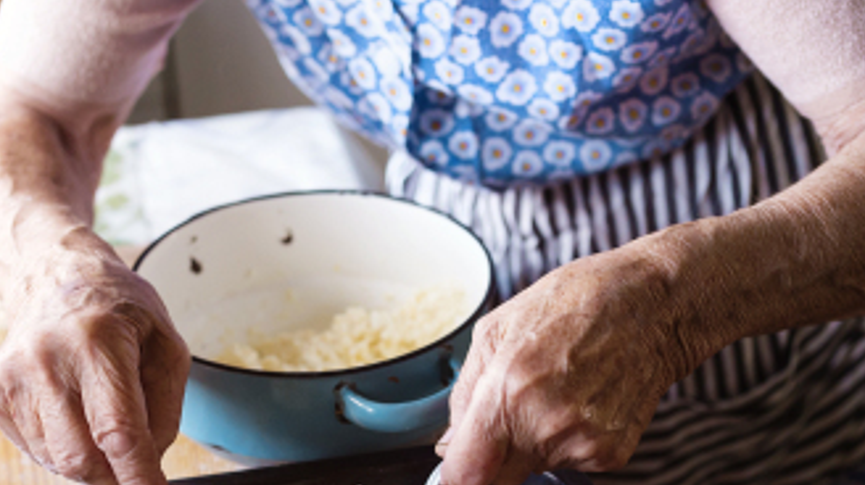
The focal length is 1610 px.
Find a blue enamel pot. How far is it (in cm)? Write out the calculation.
Position in the image: (309, 291)
Edge pixels: (180, 330), (494, 299)
Size in the image = sqrt((494 - 180)**2 + (330 - 299)**2) = 316 px
Physical size ~ 18.1 cm
Depth = focal length * physical size / size in the image = 1610 * 18.1 / 316 = 92.2 cm
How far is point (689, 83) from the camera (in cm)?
88.3
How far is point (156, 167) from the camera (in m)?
1.239
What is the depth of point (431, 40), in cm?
86.0
